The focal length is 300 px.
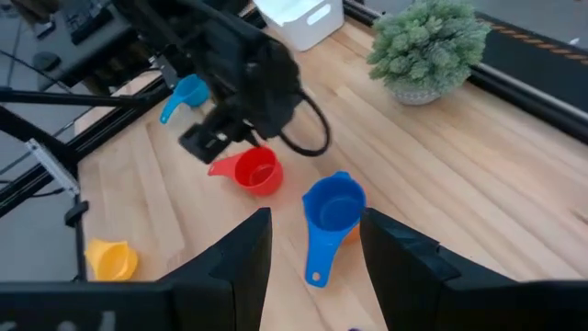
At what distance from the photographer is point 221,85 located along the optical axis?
12.79 inches

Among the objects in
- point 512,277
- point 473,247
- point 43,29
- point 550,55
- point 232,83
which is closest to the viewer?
point 232,83

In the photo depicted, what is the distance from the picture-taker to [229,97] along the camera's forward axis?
34.0 cm

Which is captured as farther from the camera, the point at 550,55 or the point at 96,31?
the point at 96,31

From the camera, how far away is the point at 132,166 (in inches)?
25.84

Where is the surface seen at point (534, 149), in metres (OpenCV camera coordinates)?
(0.320, -0.024, 0.386)

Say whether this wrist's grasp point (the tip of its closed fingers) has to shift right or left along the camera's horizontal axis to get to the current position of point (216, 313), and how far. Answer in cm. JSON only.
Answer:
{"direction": "left", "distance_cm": 2.3}

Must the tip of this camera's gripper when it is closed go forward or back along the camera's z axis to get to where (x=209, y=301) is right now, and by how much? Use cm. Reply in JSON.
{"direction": "back", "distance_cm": 6.5}

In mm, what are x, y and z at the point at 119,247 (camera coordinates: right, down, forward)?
(-292, 137, 503)

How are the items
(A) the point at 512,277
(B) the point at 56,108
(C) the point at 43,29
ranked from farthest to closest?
1. (C) the point at 43,29
2. (B) the point at 56,108
3. (A) the point at 512,277

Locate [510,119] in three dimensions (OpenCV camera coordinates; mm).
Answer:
(312, -69, 418)

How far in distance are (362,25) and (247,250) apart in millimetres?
674

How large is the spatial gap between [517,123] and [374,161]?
0.201 meters

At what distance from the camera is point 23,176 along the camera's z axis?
0.755 m

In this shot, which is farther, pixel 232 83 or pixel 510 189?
pixel 510 189

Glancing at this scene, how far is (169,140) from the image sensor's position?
65.9 cm

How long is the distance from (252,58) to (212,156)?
15.0cm

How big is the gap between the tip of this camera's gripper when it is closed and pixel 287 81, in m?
0.196

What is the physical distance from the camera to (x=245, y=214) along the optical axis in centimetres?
48.9

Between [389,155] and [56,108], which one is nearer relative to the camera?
[389,155]

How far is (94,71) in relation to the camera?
38.13 inches

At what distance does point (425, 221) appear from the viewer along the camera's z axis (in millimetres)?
387

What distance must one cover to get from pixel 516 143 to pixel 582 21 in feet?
5.594

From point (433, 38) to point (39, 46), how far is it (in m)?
1.353

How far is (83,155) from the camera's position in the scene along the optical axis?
2.441 ft

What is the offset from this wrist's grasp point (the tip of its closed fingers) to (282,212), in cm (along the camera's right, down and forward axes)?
(-2.4, 5.3, 35.8)

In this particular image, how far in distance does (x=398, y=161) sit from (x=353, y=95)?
16.4 centimetres
